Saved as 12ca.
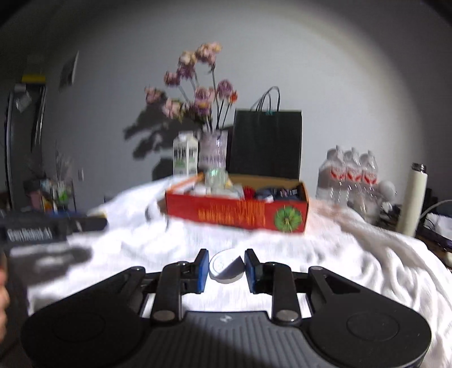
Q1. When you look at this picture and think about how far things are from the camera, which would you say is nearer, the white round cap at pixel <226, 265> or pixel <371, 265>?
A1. the white round cap at pixel <226, 265>

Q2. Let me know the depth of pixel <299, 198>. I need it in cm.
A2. 44.6cm

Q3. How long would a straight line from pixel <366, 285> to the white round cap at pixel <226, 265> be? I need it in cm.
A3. 25.4cm

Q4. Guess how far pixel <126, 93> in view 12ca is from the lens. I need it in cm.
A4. 103.9cm

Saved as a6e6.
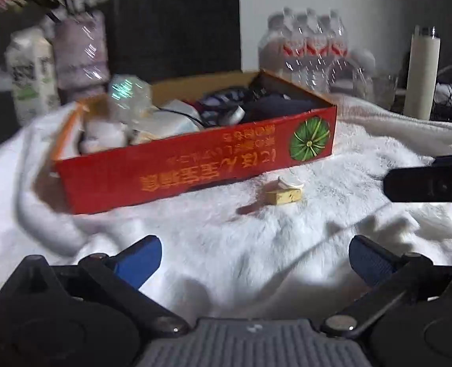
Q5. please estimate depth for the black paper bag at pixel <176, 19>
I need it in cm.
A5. 50.7cm

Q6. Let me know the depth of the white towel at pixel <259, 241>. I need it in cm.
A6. 24.3cm

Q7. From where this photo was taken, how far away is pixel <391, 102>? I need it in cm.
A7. 45.5cm

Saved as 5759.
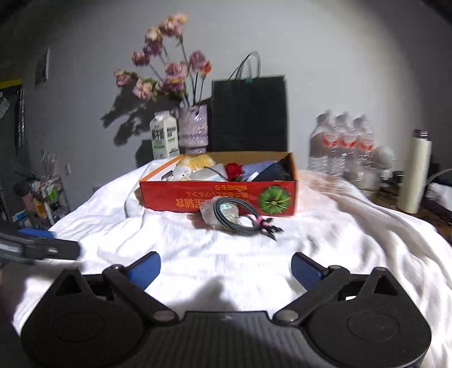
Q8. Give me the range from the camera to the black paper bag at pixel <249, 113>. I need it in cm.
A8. 61.6cm

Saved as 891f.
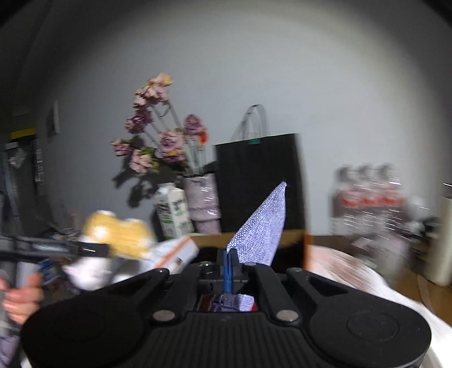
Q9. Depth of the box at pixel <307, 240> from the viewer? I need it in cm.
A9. 41.9cm

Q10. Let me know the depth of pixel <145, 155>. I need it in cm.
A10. 60.9cm

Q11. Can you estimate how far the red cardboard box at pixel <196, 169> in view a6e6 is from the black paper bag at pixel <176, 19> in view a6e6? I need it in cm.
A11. 36.6cm

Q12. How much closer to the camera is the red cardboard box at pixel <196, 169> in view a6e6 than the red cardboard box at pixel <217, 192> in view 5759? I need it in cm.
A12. 7.8cm

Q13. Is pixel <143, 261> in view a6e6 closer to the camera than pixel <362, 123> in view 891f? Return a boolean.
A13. true

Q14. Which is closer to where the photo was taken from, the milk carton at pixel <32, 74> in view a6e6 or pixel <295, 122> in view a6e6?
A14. pixel <295, 122> in view a6e6

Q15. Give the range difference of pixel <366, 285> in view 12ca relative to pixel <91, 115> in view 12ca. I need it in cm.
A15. -97.7cm

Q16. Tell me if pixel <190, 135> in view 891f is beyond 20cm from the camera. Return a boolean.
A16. true

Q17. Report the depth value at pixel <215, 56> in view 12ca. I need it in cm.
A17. 53.2cm

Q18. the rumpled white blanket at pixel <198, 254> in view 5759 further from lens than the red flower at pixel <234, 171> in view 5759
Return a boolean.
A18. false

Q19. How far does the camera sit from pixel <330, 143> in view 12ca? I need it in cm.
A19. 69.4cm

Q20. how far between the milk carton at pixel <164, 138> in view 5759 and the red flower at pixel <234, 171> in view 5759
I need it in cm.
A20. 31.6cm

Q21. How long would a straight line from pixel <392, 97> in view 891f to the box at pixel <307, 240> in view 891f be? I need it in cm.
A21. 48.5cm

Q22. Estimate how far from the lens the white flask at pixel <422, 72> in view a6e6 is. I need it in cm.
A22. 46.9cm

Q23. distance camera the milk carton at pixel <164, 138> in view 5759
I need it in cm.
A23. 68.6cm

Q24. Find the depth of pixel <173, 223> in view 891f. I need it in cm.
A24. 68.1cm

